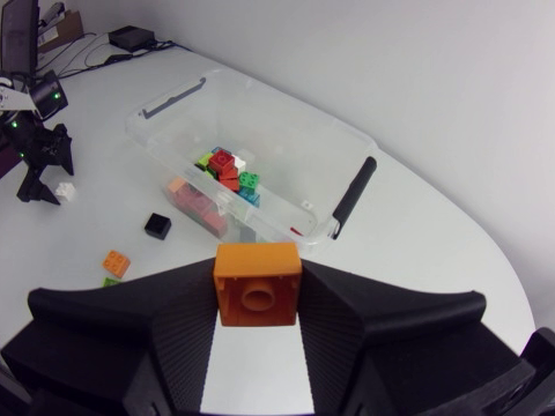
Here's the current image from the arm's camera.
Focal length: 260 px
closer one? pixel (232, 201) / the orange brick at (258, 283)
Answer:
It's the orange brick at (258, 283).
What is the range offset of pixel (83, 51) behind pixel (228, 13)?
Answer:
Pixel (83, 51) is 18.9 centimetres farther back.
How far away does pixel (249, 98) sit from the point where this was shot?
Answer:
It's 37.2 centimetres away.
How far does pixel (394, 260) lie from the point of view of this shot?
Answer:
Approximately 42.3 centimetres.
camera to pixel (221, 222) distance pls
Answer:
It's about 32.6 centimetres away.
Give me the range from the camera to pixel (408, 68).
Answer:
I'd say 43.0 centimetres.
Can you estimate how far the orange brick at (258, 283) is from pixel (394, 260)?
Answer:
Estimated: 39.5 centimetres.
